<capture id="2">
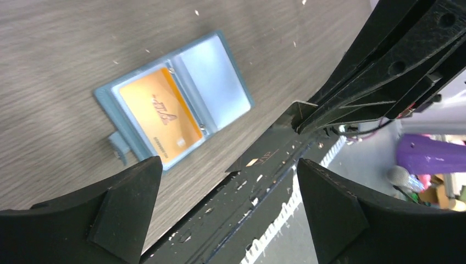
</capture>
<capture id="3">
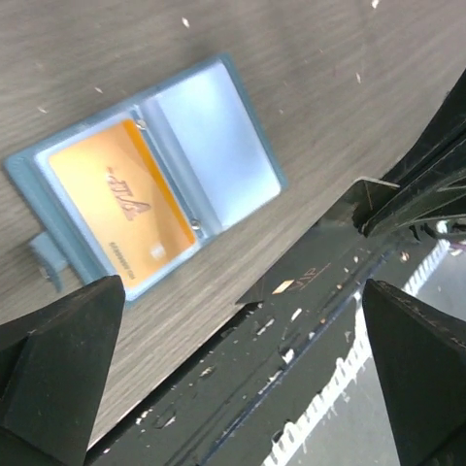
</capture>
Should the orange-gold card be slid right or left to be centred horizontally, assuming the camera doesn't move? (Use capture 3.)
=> right
